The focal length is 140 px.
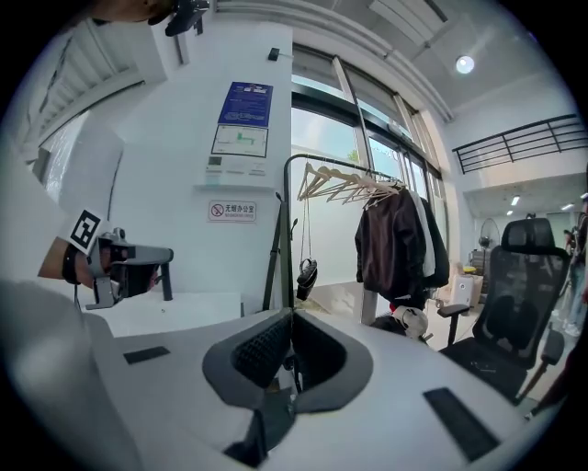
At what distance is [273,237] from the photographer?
73.6 cm

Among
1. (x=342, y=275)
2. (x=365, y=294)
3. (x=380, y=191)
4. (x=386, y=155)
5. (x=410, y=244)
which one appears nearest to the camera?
(x=410, y=244)

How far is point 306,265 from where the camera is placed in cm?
71.5

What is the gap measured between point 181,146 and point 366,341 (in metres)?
1.039

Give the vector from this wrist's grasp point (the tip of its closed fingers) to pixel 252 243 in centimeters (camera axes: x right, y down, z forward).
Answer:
(-22.0, -3.1, 59.9)

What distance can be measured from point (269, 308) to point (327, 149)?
4.922 ft

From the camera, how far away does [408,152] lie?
160.8 centimetres

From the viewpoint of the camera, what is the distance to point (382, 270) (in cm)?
82.9

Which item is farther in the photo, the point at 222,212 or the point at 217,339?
the point at 222,212

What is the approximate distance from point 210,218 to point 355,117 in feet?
6.251

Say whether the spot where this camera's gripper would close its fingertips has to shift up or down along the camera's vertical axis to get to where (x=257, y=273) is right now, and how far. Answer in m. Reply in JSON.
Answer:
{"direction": "down", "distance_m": 0.130}

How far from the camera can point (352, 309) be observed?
1365 mm

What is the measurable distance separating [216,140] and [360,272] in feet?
4.546

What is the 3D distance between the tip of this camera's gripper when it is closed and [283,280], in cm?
50.6

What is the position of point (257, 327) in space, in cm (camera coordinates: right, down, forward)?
(-2.4, 5.6, 7.8)

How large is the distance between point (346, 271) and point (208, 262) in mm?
1094

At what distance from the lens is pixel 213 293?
0.620m

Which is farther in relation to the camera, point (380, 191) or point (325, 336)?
point (380, 191)

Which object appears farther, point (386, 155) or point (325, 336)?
point (386, 155)

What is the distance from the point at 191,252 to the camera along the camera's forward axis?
1.992 ft

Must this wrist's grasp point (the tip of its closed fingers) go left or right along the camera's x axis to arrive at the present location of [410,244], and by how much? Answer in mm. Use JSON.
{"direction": "right", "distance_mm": 605}

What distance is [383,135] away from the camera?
1446 millimetres

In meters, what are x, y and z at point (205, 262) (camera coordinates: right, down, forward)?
(-0.459, 0.120, 0.628)

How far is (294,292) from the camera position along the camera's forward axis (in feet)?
2.257

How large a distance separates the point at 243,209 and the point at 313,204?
536mm

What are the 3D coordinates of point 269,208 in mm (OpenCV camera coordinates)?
(-141, -167, 733)

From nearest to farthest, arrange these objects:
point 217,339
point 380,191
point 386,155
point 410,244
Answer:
point 217,339 < point 410,244 < point 380,191 < point 386,155
